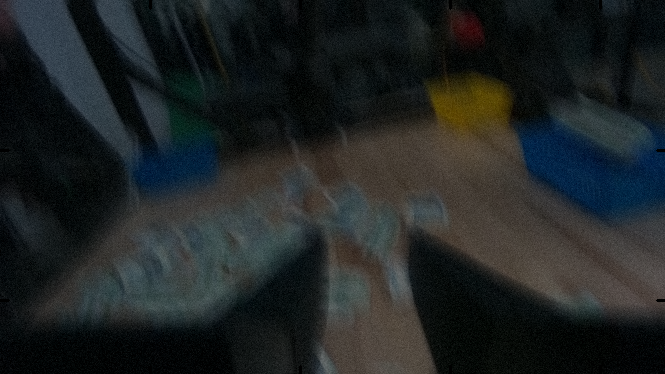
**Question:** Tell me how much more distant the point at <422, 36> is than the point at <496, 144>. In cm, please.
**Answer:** Approximately 236.3 centimeters

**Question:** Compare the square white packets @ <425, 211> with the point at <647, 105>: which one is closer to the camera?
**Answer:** The square white packets @ <425, 211>

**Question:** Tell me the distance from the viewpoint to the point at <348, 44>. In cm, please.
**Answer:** Approximately 108.6 centimeters

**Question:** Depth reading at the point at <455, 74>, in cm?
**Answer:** Approximately 252.4 centimeters

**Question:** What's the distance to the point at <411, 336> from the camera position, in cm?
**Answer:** Approximately 25.9 centimeters

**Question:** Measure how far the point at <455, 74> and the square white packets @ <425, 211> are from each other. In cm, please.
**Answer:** Approximately 242.6 centimeters

